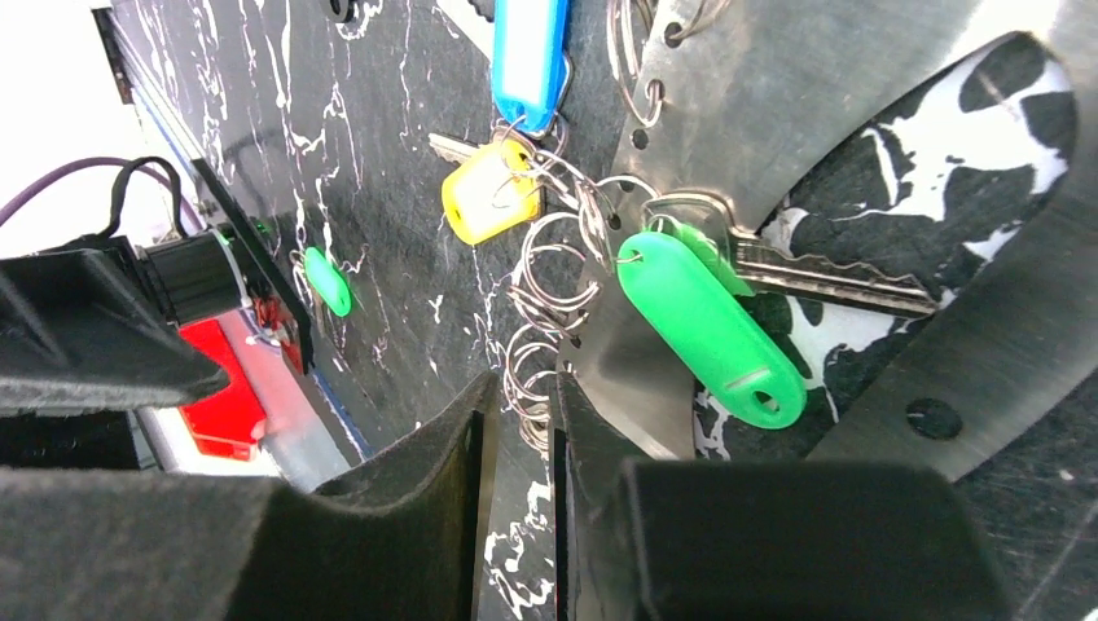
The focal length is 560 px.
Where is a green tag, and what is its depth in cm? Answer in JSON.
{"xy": [706, 325], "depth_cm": 11.2}
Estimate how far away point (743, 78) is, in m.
0.095
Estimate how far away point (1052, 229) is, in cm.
7.3
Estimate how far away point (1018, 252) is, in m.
0.077
